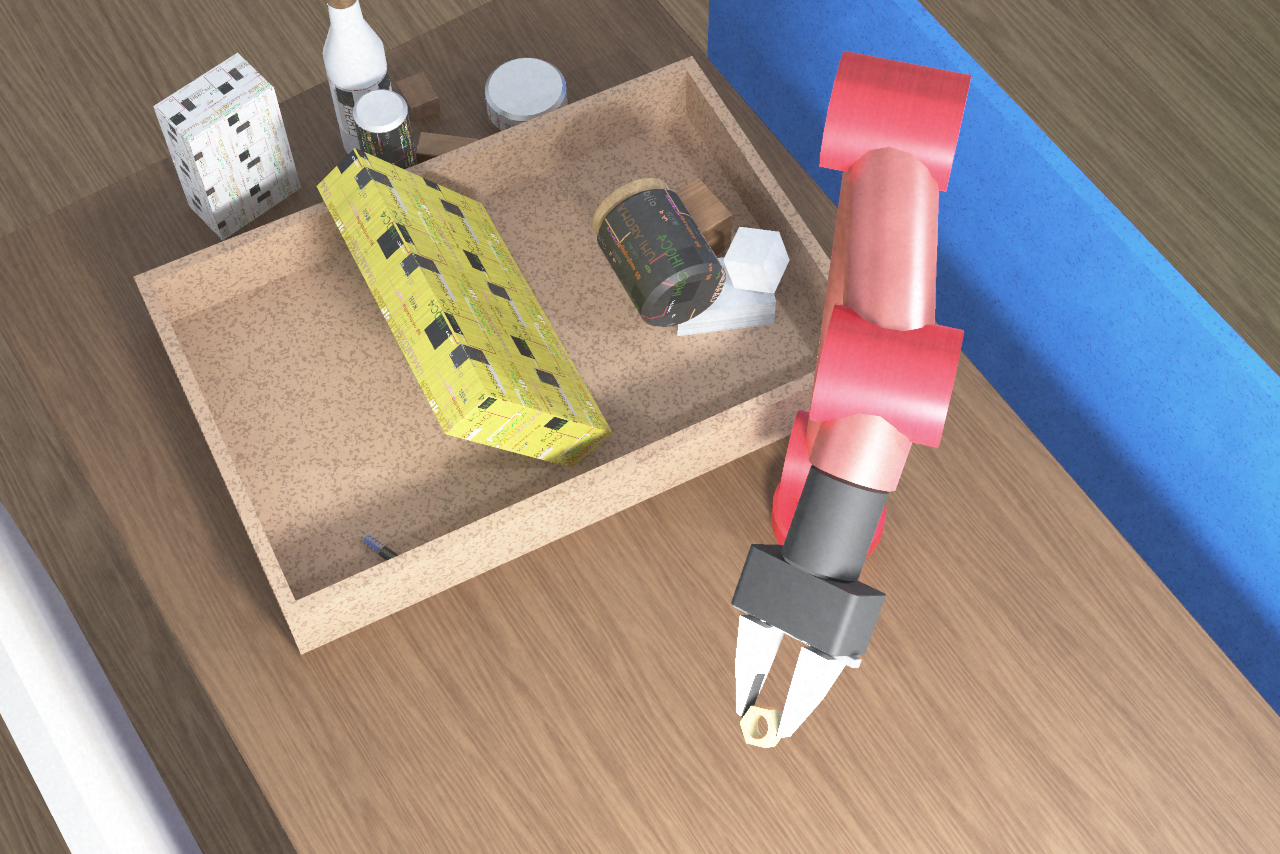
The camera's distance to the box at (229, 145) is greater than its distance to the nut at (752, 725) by 0.54m.
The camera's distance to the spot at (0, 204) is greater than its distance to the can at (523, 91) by 0.87m.
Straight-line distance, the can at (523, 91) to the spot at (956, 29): 1.23m.
